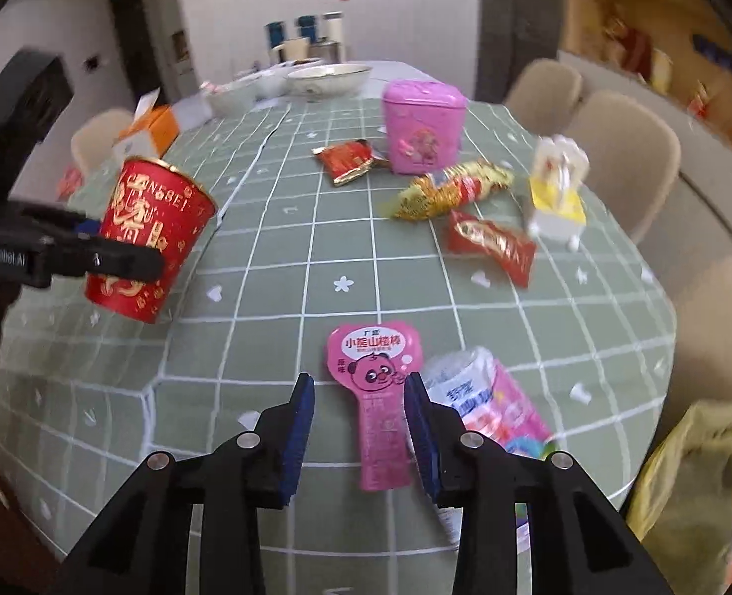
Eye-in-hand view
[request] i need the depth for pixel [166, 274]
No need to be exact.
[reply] 0.14 metres
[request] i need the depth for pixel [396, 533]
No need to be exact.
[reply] 0.11 metres
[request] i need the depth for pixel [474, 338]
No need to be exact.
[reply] 0.18 metres
